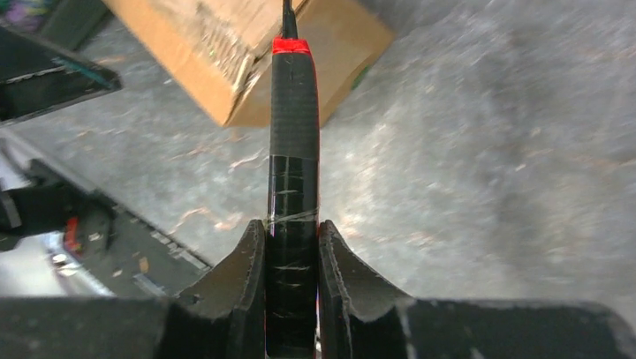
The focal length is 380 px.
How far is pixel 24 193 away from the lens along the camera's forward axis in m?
0.442

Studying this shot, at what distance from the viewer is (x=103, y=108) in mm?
451

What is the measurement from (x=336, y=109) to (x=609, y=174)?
0.182 metres

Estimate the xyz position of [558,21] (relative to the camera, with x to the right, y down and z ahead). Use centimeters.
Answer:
(14.4, -9.5, 23.6)

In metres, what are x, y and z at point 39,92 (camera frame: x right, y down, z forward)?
(-0.179, -0.056, 0.235)

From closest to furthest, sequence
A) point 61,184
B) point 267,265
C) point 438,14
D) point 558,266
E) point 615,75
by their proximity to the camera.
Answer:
1. point 267,265
2. point 615,75
3. point 558,266
4. point 438,14
5. point 61,184

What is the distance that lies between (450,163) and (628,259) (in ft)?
0.375

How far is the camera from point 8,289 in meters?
0.614

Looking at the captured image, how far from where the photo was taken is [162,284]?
0.425m

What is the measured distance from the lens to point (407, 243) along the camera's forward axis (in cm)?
29.1

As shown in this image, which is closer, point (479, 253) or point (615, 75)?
point (615, 75)

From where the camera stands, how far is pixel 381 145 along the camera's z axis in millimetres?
294

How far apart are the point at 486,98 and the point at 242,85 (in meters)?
0.161

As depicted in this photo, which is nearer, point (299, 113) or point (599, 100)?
point (299, 113)

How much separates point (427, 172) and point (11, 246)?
1.554 feet

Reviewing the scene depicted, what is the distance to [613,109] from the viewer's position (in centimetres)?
22.8

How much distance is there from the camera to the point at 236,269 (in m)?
0.094

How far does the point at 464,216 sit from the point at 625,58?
0.127m

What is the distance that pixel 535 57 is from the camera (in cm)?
24.3

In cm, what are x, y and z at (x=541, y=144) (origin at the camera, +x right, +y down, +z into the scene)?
(14.0, -2.2, 24.6)

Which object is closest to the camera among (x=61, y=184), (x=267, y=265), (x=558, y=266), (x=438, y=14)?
(x=267, y=265)

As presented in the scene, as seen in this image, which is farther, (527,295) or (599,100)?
(527,295)

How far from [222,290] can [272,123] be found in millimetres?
65
